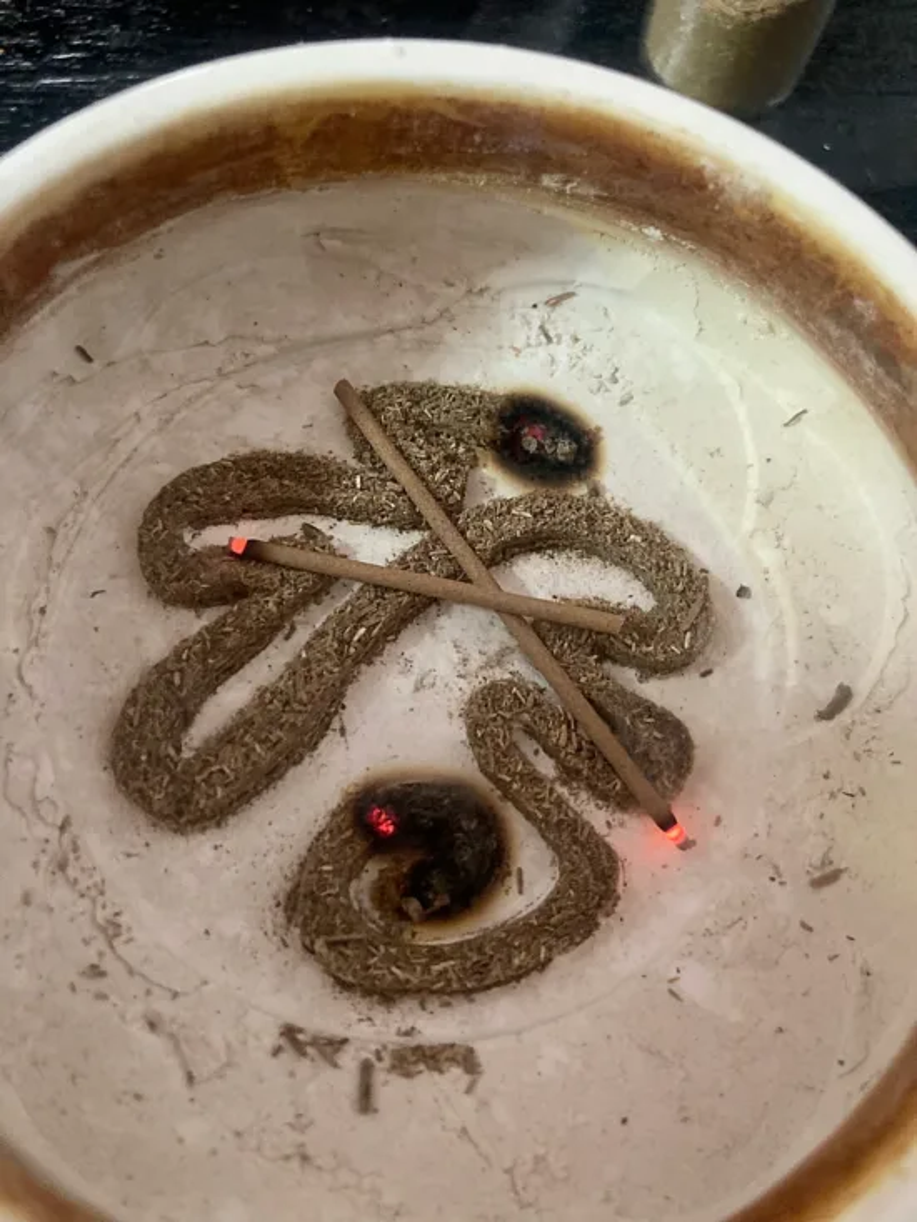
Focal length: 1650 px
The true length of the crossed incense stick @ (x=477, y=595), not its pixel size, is 3.0 inches.
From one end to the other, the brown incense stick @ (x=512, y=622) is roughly 3.0 inches.
